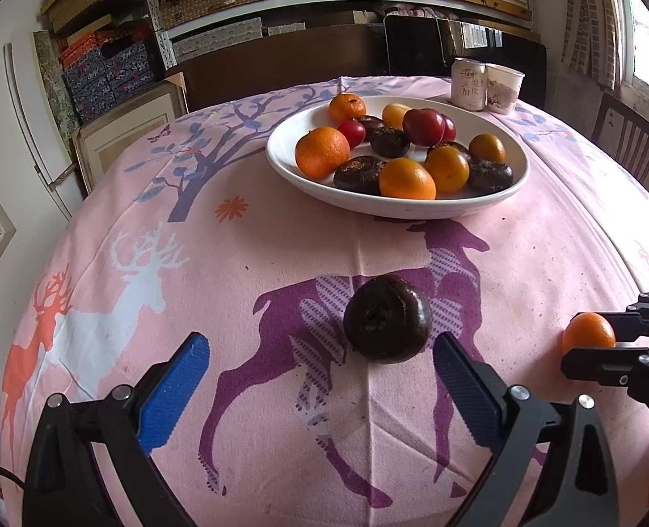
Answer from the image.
Query: farther from camera: the point at [235, 448] than the paper cup at [505, 88]?
1: No
2: Yes
Result: 1
Query: The point at [228, 47] and the can at [468, 83]: which of them is farther from the lens?
1: the can at [468, 83]
2: the point at [228, 47]
Result: 2
Query: Report the point-to-point distance between the paper cup at [505, 88] and the can at [468, 83].
1: 11 centimeters
2: 7 centimeters
Result: 2
Query: is the point at [169, 66] more distant from the lens than the point at [365, 86]
1: No
2: Yes
Result: 2
Query: Which has the larger depth value, the point at [341, 254] or the point at [427, 294]?
1: the point at [427, 294]
2: the point at [341, 254]
Result: 2
Query: The point at [286, 316] is how far from the camera?
1: 16 centimeters
2: 32 centimeters
3: 66 centimeters
4: 8 centimeters
Result: 1
